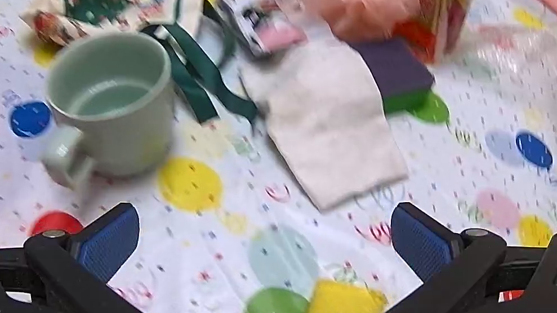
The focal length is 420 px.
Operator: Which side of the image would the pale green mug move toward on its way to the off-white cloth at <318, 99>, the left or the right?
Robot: right
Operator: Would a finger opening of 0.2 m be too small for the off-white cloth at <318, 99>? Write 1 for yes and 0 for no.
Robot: 0
